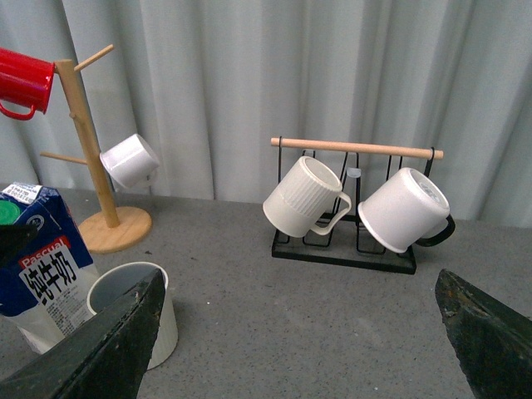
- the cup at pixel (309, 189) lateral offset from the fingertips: 0.049 m to the right.
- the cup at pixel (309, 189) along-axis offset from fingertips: 0.323 m.
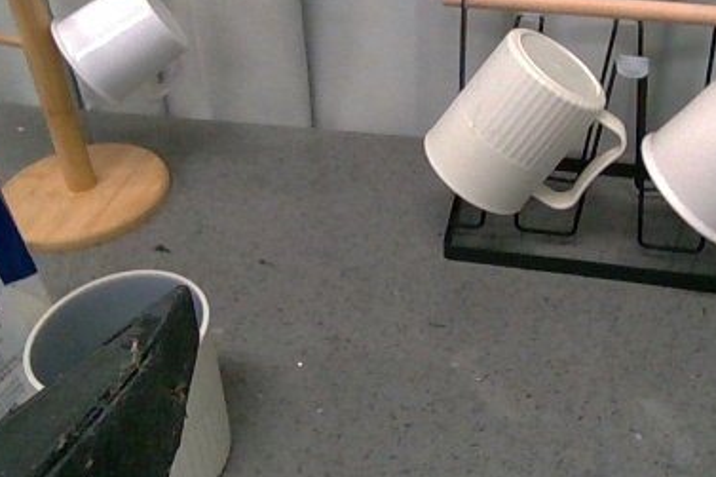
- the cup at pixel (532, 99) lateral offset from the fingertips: 0.051 m to the right.
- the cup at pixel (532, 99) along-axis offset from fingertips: 0.324 m.
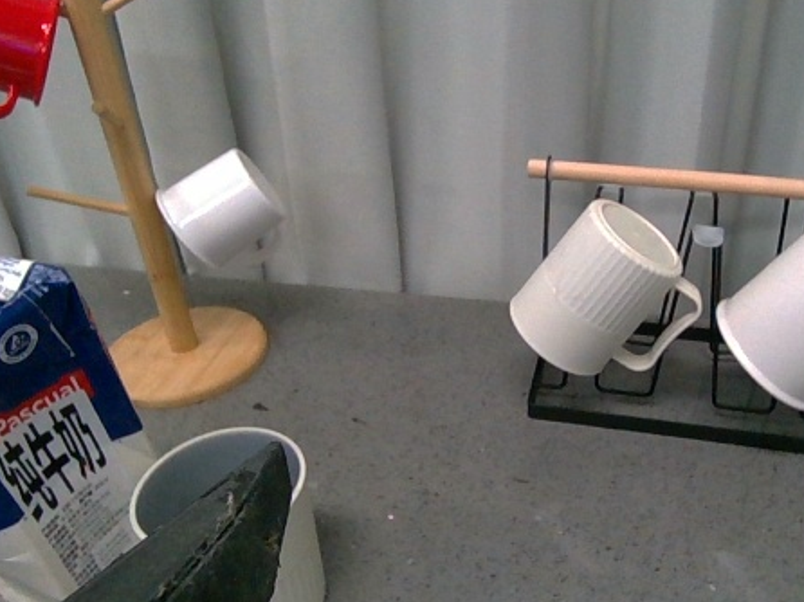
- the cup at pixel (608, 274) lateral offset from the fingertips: 0.051 m to the right.
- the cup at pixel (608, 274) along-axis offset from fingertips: 0.322 m.
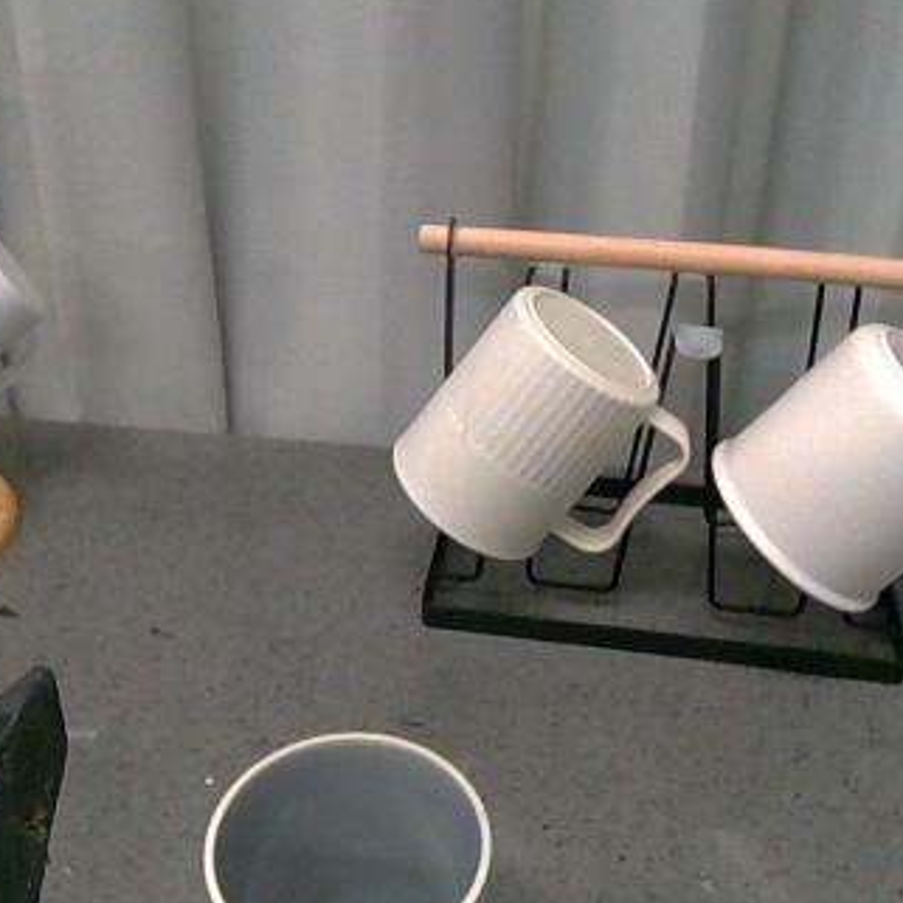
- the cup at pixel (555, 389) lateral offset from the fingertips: 0.049 m to the right.
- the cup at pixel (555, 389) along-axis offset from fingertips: 0.326 m.
